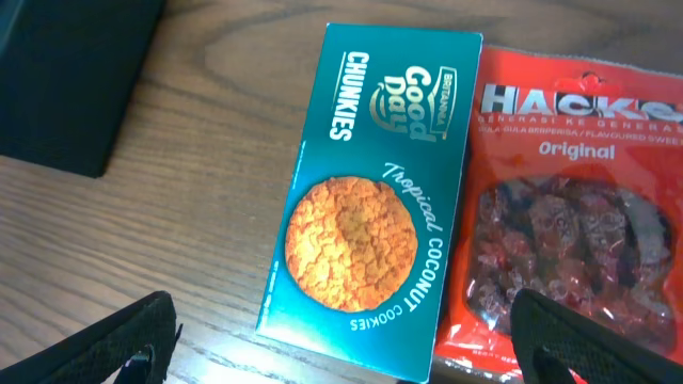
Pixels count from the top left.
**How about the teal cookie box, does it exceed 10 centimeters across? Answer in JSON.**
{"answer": false}

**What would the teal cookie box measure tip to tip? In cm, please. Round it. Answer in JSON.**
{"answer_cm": 16}

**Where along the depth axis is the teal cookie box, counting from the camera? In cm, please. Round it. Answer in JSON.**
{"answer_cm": 17}

